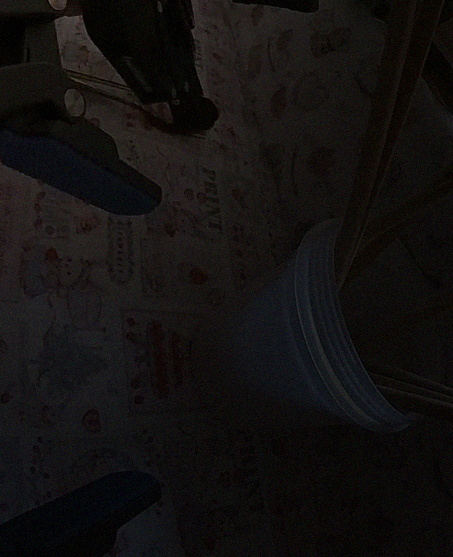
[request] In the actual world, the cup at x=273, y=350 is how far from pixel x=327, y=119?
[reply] 20.0 centimetres
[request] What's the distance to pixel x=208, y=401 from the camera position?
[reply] 20.3 centimetres
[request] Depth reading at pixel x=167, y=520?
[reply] 16.5 centimetres
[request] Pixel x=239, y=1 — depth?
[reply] 15.5 centimetres
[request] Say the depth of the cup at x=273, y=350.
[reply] 16.1 centimetres
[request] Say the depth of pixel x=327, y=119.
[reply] 28.0 centimetres
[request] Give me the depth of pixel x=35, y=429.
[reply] 14.8 centimetres
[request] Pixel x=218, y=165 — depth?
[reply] 29.1 centimetres
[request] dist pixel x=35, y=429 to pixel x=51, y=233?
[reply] 9.5 centimetres
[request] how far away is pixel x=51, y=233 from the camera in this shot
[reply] 19.0 centimetres
